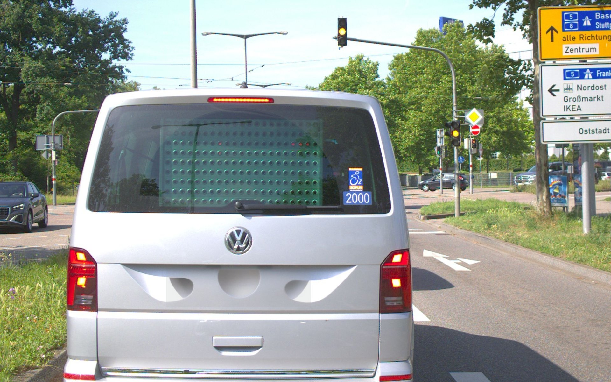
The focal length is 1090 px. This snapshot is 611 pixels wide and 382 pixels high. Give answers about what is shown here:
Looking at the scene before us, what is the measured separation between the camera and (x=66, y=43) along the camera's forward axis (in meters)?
77.8

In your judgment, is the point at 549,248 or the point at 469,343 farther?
the point at 549,248

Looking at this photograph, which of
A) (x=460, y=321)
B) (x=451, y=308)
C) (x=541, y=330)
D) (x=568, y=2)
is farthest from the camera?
(x=568, y=2)

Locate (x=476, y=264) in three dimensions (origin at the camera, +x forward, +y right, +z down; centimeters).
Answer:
(1870, 297, 132)

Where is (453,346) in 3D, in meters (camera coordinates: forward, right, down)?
(9.60, 1.32, 1.39)

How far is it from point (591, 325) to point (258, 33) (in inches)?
2276

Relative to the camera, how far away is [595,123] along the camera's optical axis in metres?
23.3

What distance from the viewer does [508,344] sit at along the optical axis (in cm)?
990

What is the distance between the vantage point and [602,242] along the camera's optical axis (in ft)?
67.2

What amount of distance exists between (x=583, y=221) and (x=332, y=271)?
22538 mm

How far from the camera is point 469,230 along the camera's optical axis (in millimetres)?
27529

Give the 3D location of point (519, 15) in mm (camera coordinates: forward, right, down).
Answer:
(27932, 5532, -4364)

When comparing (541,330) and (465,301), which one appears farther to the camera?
(465,301)

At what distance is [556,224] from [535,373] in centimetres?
1851

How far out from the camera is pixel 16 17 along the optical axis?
7454cm

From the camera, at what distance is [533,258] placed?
20138 mm

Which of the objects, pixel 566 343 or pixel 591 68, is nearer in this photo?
pixel 566 343

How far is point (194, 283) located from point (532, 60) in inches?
914

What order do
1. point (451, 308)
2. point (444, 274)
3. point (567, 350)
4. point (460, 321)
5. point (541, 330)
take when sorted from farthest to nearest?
point (444, 274) > point (451, 308) > point (460, 321) > point (541, 330) > point (567, 350)

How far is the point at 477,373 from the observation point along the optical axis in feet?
27.4

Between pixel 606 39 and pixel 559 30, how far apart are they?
99 cm

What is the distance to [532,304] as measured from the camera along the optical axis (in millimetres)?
12930

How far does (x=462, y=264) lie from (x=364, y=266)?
44.4 feet
